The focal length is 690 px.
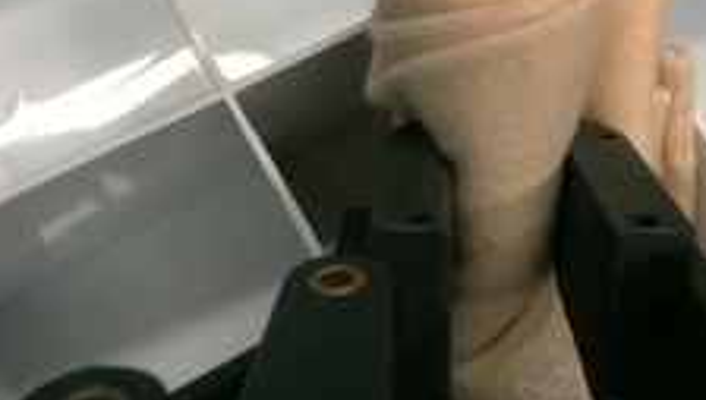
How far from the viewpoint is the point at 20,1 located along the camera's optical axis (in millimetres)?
154

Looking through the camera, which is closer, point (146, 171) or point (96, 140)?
point (146, 171)

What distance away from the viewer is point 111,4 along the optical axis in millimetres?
155

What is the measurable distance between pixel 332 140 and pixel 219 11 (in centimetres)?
4.0

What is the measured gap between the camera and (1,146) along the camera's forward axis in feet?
0.491

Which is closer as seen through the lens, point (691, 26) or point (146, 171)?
point (146, 171)

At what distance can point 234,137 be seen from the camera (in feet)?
0.384

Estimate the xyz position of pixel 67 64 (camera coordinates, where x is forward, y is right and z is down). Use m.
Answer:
(0.153, -0.061, -0.029)

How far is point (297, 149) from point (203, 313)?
3.8cm

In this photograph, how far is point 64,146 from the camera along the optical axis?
0.492 feet

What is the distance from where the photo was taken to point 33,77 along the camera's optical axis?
5.98 inches

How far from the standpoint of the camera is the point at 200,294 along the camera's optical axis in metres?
0.147

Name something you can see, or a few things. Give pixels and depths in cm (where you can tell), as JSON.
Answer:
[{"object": "rolled beige sock", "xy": [524, 74]}, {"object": "white divided tray", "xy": [4, 55], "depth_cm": 15.2}]

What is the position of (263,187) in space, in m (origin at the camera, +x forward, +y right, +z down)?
(0.150, -0.019, -0.003)

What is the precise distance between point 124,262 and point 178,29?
52 mm

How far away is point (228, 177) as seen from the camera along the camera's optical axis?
140mm
